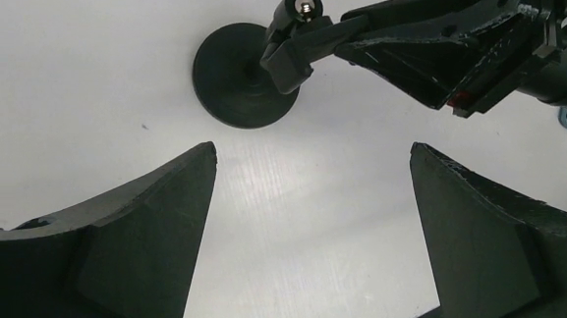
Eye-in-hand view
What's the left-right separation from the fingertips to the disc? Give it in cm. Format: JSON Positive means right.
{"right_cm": -8.1}
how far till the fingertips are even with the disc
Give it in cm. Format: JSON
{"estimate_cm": 17.6}
